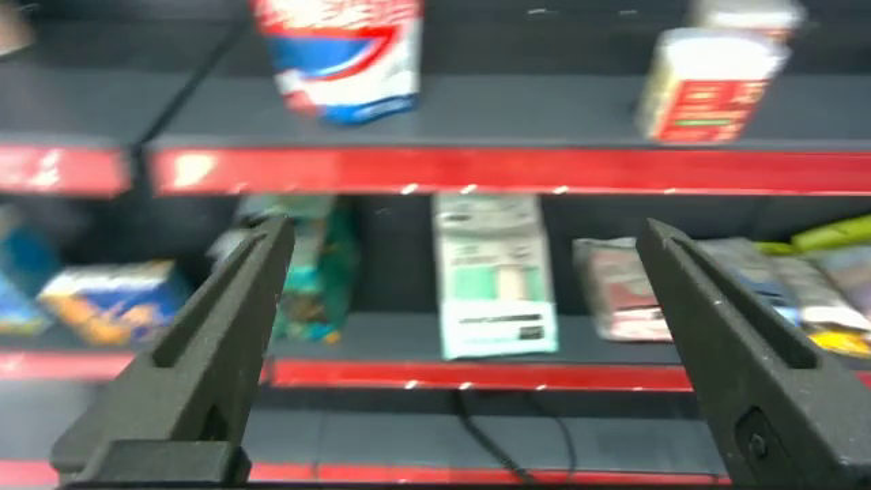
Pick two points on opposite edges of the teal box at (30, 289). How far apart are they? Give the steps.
Real span ≈ 17.0 cm
Endpoints: (30, 227), (30, 334)
Apparent span = 334 − 227 = 107 px
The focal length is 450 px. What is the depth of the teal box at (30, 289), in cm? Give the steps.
Depth = focal length × real span / apparent span = 450 × 17.0 / 107 = 71.5 cm
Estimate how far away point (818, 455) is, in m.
0.070
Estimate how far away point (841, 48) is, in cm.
52.2
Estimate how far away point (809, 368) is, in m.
0.083
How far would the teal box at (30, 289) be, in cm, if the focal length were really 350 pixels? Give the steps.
Depth = focal length × real span / apparent span = 350 × 17.0 / 107 = 55.6 cm
